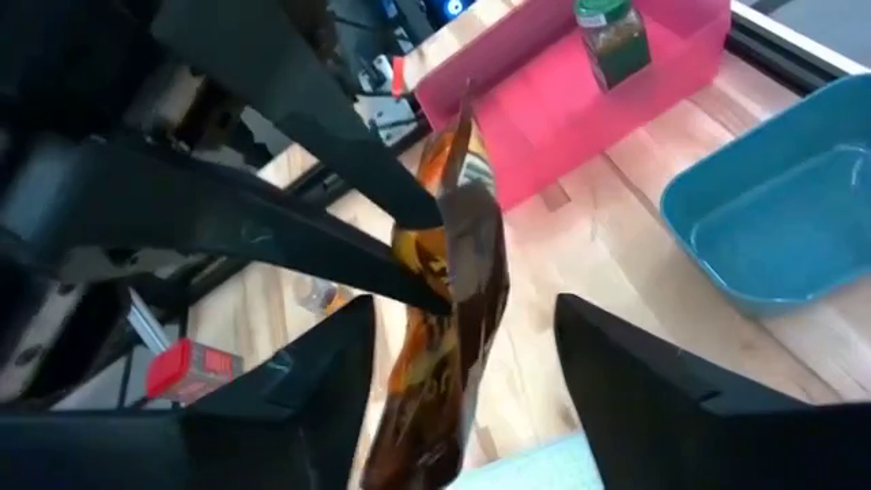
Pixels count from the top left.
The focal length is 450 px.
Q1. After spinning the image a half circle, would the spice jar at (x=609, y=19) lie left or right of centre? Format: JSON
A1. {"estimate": "left"}

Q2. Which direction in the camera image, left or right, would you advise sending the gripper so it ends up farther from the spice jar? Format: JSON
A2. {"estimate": "left"}

